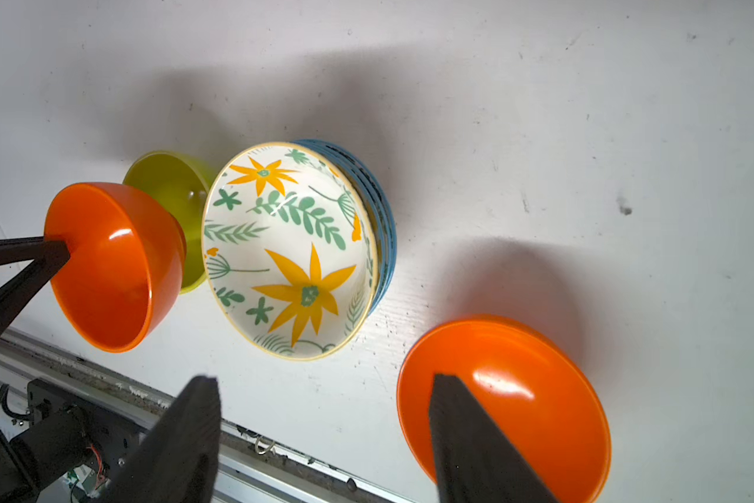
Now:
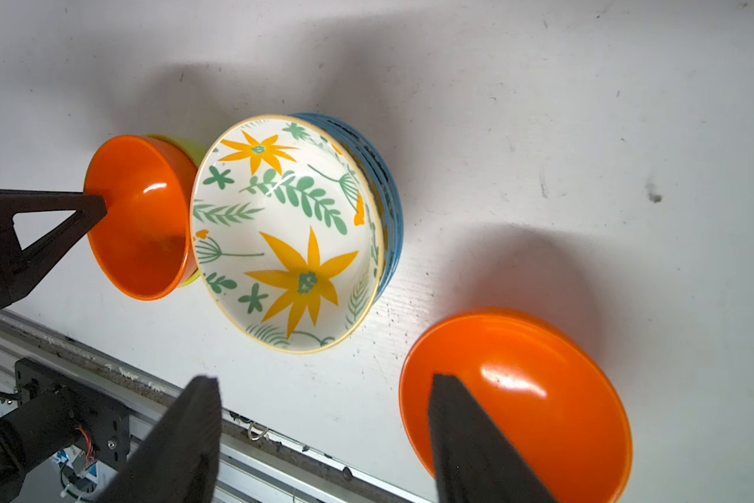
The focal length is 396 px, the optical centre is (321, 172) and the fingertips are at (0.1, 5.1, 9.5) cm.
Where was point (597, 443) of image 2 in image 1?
[581, 442]
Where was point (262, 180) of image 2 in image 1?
[267, 201]
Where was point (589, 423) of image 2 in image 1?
[573, 423]
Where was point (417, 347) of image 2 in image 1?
[413, 353]
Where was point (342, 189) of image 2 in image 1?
[340, 207]
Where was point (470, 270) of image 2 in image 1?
[461, 281]
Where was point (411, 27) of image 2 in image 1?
[401, 59]
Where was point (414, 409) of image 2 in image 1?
[413, 415]
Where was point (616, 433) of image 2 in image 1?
[597, 432]
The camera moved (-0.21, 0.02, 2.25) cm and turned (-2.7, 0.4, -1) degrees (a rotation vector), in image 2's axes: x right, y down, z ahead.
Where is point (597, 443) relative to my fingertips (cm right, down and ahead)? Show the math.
Same point in image 1: (581, 442)
Lens distortion: small
With the camera's turn undone = (581, 442) rotated by (2.7, -0.4, 1) degrees = (565, 419)
Disparity in x = 565 - 597 = -32 px
Pixels from centre = 565 - 321 = 244 px
Depth = (focal length * move right - pixels from centre * move ahead) / disparity = (396 * (-0.21) - 244 * 2.25) / (-32) = (-83.16 - 549) / (-32) = -632.16 / (-32) = 19.8 cm
Right of the camera: about 13.8 cm
Down from the camera: about 12.7 cm
From the fingertips = (right, down, depth) - fingertips = (13.8, 12.7, 19.8) - (0.1, 5.1, 9.5) = (13.7, 7.6, 10.3) cm
Would closing now pinch that exact spot? no
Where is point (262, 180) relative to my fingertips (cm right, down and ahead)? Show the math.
Same point in image 1: (267, 201)
Lens distortion: small
With the camera's turn undone = (267, 201) rotated by (2.7, -0.4, 1) degrees = (264, 181)
Disparity in x = 264 - 262 = 2 px, too small to triangulate
Depth: about 26.0 cm
Right of the camera = (x - centre x) * depth / focal length = (262 - 321) * 26.0 / 396 = -3.9 cm
Down from the camera = (y - centre y) * depth / focal length = (180 - 172) * 26.0 / 396 = 0.5 cm
From the fingertips = (right, down, depth) - fingertips = (-3.9, 0.5, 26.0) - (0.1, 5.1, 9.5) = (-4.0, -4.6, 16.5) cm
Would closing now pinch that exact spot? no
